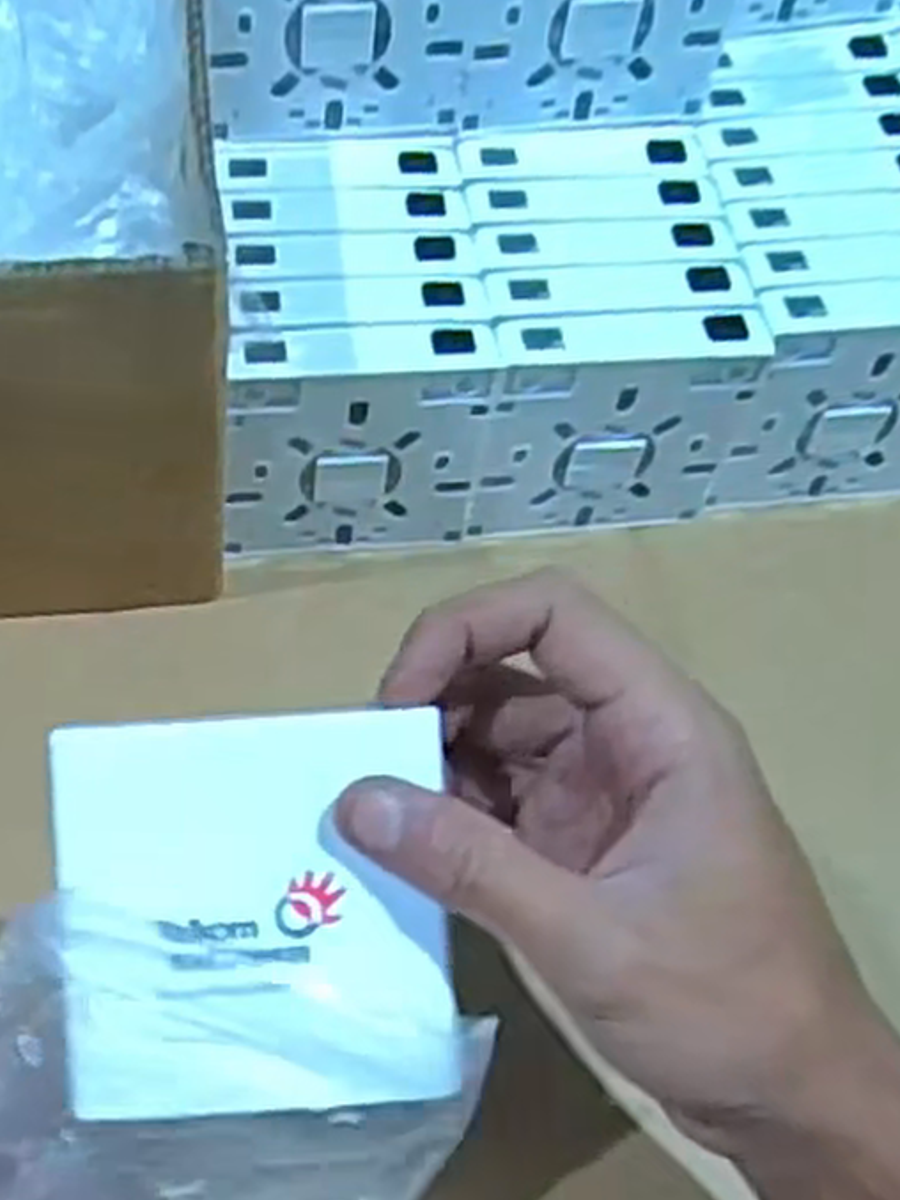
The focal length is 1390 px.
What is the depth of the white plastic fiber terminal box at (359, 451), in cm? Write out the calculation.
Edges: (225, 463), (477, 463)
Actual size ≈ 8.3 cm
Apparent size = 477 − 225 = 252 px
Depth = focal length × actual size / apparent size = 1390 × 8.3 / 252 = 45.8 cm
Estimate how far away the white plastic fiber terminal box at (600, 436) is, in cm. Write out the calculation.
Edges: (469, 530), (757, 313)
Actual size ≈ 12.0 cm
Apparent size = √((757 − 469)² + (530 − 313)²) = 361 px
Depth = focal length × actual size / apparent size = 1390 × 12.0 / 361 = 46.2 cm
